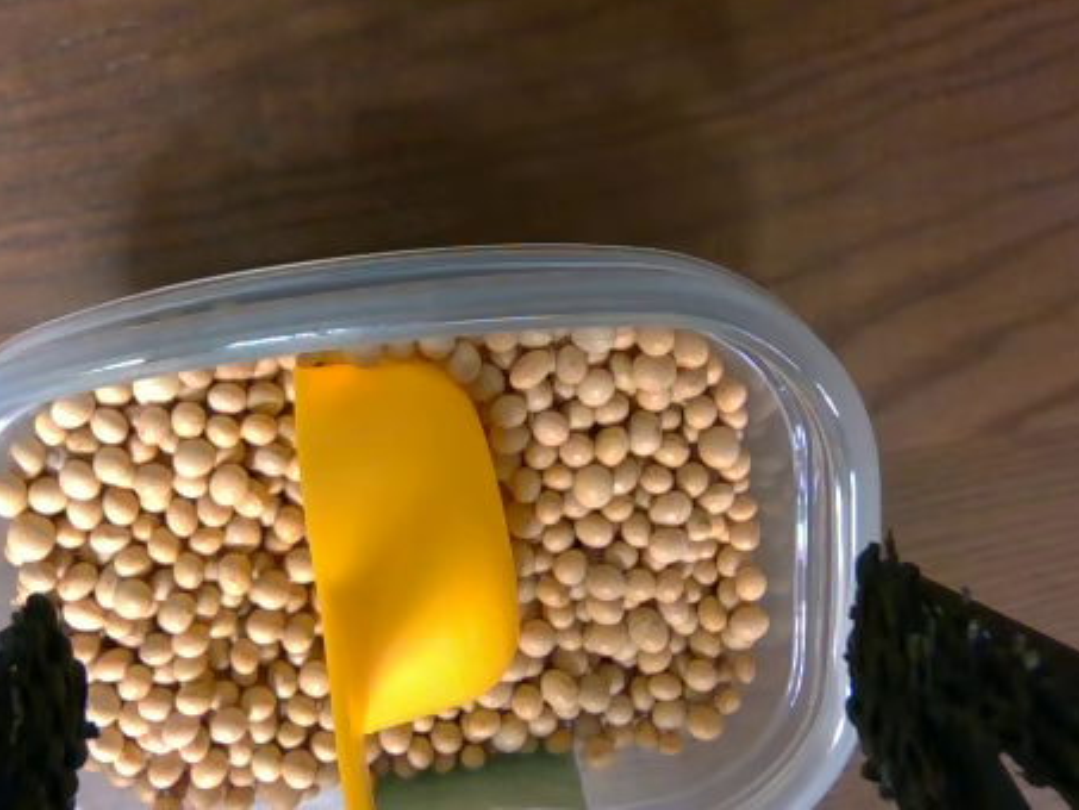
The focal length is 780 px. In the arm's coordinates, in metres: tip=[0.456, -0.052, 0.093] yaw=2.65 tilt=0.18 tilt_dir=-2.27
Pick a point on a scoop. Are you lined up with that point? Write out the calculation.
Scoop: pixel (401, 487)
Where the gripper would land: (430, 530)
Offset right in the image ≈ -0.005 m
Offset up in the image ≈ 0.007 m
Image right, in the arm's axes = (cos(yaw), sin(yaw)) = (cos(2.65), sin(2.65)) = (-0.882, 0.472)
Image up, in the arm's axes = (-sin(yaw), cos(yaw)) = (-0.472, -0.882)
Move = offset right × image right + offset up × image up = -0.005 × (-0.882, 0.472) + 0.007 × (-0.472, -0.882) = (0.001, -0.009) m
Goal = tip + move = (0.456, -0.052) + (0.001, -0.009) = (0.457, -0.061) m
Distance to move = √(0.001² + (-0.009)²) = 0.009 m
Lined up (within 0.02 m)? 0.009 < 0.02, so yes
